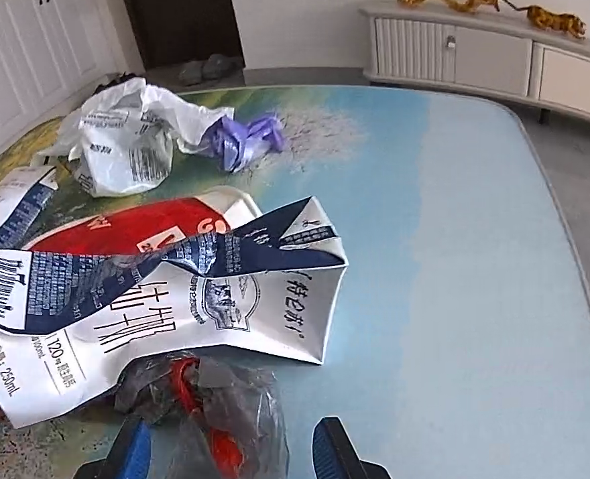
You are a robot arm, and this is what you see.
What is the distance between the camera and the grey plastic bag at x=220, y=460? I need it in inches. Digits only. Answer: 4.4
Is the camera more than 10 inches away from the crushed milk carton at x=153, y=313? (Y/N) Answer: N.
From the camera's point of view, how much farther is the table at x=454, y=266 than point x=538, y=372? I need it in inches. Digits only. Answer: 2.0
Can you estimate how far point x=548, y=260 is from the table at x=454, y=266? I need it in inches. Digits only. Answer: 2.3
